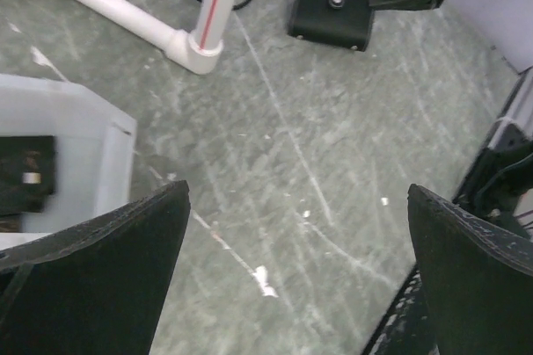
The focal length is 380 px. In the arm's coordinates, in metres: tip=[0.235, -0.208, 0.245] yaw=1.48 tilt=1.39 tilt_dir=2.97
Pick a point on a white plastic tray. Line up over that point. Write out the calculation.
White plastic tray: at (46, 100)
Where the gripper would land: (195, 275)
Gap right in the picture ≈ -0.137 m
Gap up in the picture ≈ 0.102 m
Picture right, in the arm's axes = (cos(yaw), sin(yaw)) = (cos(1.48), sin(1.48)) = (0.091, 0.996)
Picture up, in the arm's axes = (-sin(yaw), cos(yaw)) = (-0.996, 0.091)
Move = gap right × picture right + gap up × picture up = -0.137 × (0.091, 0.996) + 0.102 × (-0.996, 0.091) = (-0.114, -0.127) m
New position = tip + move = (0.235, -0.208) + (-0.114, -0.127) = (0.121, -0.335) m
Length of the move = √((-0.114)² + (-0.127)²) = 0.171 m
Lined up already (within 0.02 m)? 0.171 ≥ 0.02, so no
